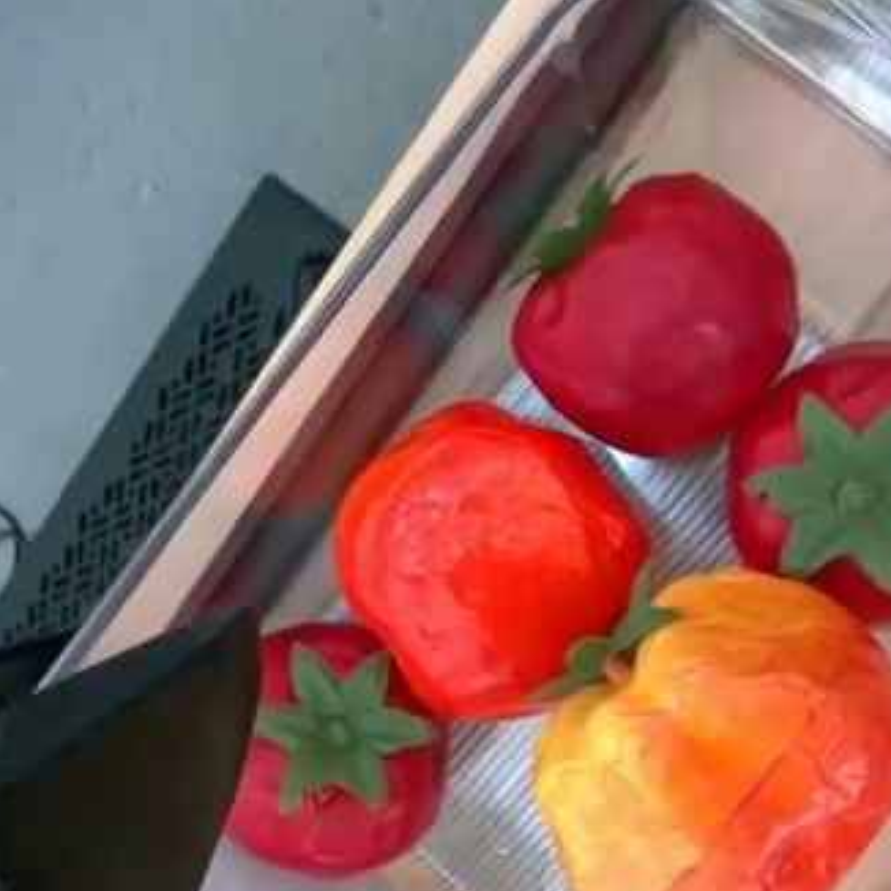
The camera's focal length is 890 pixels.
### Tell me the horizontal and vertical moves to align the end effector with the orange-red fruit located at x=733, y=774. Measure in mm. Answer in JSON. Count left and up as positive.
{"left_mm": -30, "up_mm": -44}

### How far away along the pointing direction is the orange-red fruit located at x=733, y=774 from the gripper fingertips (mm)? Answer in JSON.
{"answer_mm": 33}

